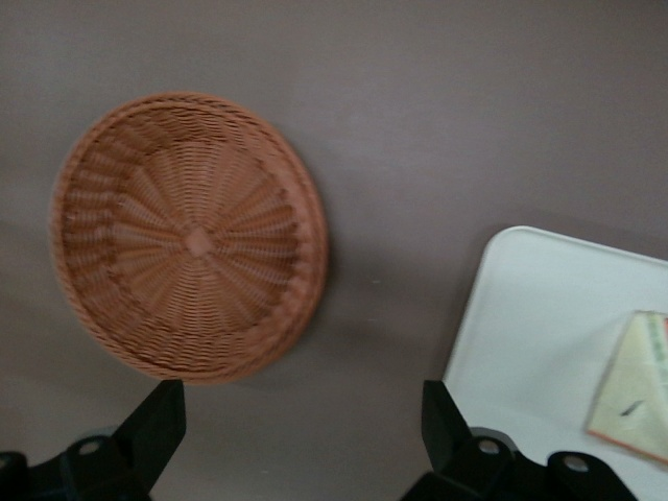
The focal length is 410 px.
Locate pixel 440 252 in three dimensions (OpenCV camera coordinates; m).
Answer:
(0.109, -0.004, 0.425)

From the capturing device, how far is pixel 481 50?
390mm

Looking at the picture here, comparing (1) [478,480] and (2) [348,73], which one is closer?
(1) [478,480]

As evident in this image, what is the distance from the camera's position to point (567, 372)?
42.5cm

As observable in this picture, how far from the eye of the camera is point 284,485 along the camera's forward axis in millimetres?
493

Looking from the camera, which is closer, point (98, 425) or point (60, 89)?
point (60, 89)

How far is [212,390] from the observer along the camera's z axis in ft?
1.59

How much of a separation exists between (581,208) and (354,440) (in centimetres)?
35.3

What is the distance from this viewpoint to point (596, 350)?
0.42m

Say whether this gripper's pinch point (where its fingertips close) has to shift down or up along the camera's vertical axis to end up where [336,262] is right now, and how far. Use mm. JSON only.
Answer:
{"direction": "up", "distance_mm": 45}

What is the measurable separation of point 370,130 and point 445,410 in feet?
1.12

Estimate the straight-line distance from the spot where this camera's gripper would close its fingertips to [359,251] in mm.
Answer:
281

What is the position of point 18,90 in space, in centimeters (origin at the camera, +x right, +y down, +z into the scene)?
(-36.3, -18.9, 46.0)

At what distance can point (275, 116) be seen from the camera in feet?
1.40

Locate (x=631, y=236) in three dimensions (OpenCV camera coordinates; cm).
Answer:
(29.2, -1.9, 39.8)

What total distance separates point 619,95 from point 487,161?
132 millimetres

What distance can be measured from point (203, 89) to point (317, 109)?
127 mm

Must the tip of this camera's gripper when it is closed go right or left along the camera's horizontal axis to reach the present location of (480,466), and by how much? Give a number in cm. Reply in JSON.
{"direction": "right", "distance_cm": 4.6}

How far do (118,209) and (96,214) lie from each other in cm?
2.2

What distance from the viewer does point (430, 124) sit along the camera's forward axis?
40.7 centimetres

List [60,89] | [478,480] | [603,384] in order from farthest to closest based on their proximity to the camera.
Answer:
1. [60,89]
2. [603,384]
3. [478,480]

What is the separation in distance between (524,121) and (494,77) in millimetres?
52

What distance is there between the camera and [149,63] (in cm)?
43.5

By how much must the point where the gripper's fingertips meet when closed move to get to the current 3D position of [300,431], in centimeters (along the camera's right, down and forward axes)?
(-3.1, 15.6, 31.5)

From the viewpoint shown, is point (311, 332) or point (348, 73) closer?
point (348, 73)

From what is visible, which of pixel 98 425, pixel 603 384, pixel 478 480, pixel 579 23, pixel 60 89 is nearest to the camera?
pixel 478 480

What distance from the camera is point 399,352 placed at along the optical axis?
17.62 inches
